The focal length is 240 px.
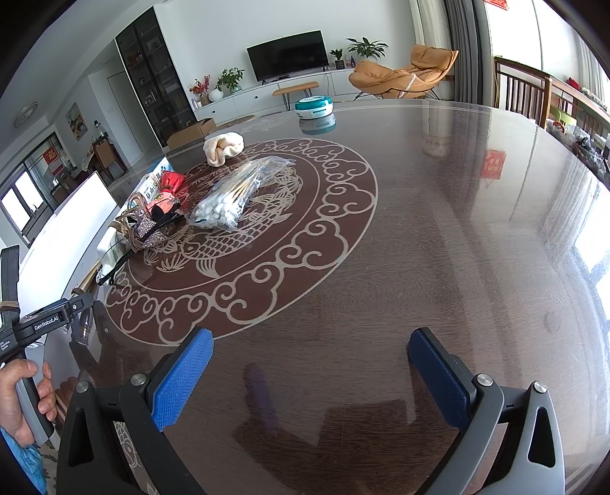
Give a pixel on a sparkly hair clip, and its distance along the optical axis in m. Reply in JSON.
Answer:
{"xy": [149, 229], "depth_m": 0.212}

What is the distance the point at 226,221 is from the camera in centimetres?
19.2

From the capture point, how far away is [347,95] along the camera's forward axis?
2.161 metres

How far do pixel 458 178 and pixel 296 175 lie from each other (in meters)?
0.177

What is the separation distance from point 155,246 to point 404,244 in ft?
0.847

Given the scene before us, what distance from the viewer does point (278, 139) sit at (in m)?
0.348

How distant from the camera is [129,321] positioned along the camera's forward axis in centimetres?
16.7

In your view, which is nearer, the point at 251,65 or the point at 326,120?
the point at 326,120

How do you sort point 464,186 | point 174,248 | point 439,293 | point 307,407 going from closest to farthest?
point 307,407, point 439,293, point 464,186, point 174,248

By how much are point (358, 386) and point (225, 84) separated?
332.2 cm

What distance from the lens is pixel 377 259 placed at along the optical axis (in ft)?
0.510

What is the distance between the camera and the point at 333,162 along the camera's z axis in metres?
0.253

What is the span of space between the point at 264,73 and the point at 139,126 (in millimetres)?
2986

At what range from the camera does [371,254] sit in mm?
159

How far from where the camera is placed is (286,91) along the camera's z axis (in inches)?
79.05

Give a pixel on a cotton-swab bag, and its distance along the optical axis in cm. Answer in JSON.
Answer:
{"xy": [236, 194], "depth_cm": 21.1}

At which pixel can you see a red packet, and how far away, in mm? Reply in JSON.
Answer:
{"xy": [170, 187], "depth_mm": 282}

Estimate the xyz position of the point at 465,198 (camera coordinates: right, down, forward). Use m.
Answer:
(0.144, -0.058, 0.175)

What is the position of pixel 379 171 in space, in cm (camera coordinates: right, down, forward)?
(7.3, -9.3, 22.3)

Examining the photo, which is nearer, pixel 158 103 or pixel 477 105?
pixel 477 105
